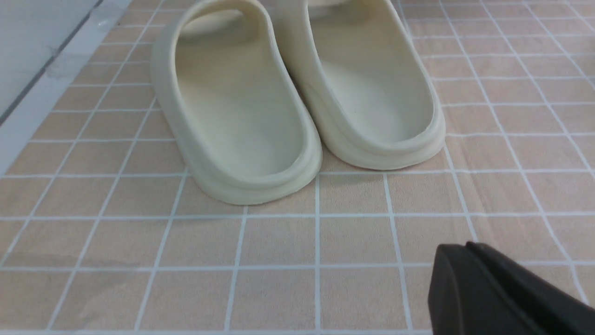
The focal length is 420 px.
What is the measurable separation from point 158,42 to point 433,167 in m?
0.240

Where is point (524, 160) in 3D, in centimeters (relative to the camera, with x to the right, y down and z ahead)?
(16.2, -0.9, 30.7)

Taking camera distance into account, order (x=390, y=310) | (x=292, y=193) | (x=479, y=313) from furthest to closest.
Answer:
(x=292, y=193), (x=390, y=310), (x=479, y=313)

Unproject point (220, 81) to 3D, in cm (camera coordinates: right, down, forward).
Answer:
(-6.9, -7.9, 36.3)

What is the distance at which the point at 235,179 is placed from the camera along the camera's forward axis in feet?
0.899

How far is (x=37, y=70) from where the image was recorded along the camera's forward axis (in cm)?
45.0

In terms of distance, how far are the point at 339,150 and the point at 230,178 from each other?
83 millimetres

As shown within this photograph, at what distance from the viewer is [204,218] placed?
284mm

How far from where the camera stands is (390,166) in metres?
0.301

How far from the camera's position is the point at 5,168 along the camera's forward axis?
0.333m

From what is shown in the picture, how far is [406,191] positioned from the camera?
29.1 cm

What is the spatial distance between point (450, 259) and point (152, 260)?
206 millimetres

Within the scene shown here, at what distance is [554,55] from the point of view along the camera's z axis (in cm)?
40.5

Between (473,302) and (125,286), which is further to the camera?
(125,286)

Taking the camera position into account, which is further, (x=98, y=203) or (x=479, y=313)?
(x=98, y=203)

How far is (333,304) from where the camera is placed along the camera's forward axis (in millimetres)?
234

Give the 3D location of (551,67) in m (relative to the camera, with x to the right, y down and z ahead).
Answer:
(0.233, -0.098, 0.391)

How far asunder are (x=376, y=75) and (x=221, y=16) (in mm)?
142

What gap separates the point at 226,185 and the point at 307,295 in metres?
0.092

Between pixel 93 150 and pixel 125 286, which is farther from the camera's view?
pixel 93 150

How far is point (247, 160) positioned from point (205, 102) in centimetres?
7.6

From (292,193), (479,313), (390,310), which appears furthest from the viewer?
(292,193)

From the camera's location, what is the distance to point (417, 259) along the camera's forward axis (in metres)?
0.252
